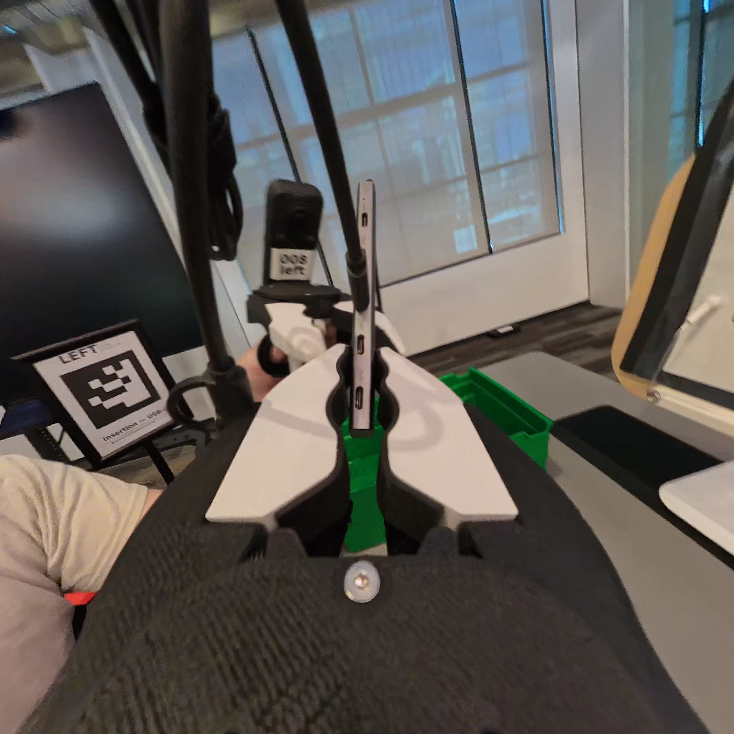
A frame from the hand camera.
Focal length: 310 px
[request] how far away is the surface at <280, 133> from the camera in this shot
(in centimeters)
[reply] It's roughly 247.8 cm from the lens.
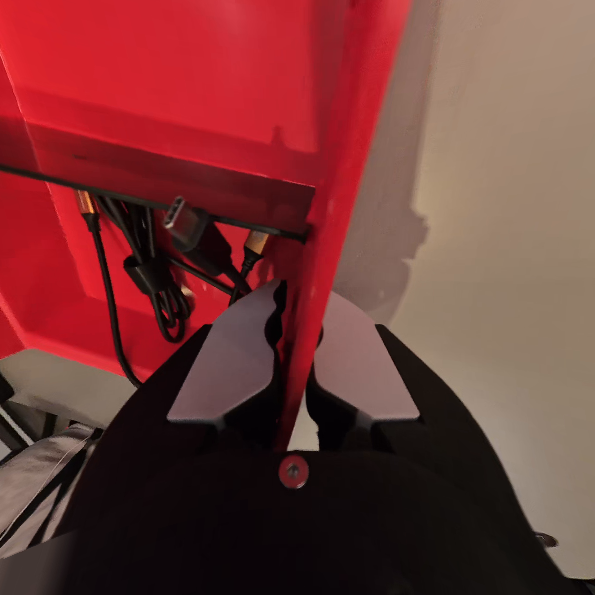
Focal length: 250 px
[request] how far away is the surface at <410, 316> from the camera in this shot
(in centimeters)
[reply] It's roughly 16.3 cm from the lens.
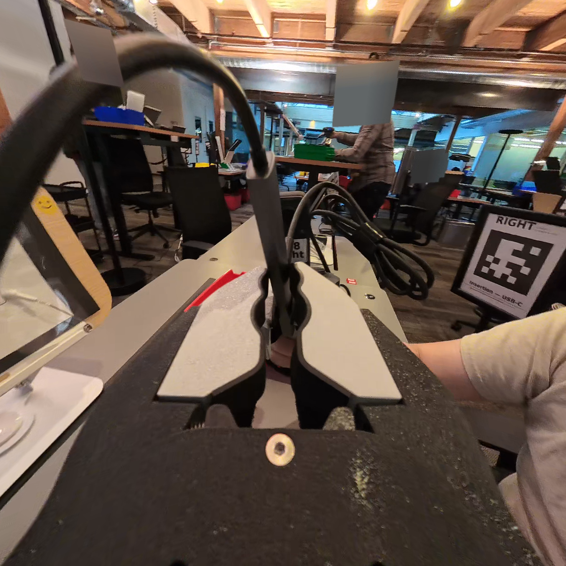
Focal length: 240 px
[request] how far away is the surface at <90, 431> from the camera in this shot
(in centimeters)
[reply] It's roughly 5.5 cm from the lens.
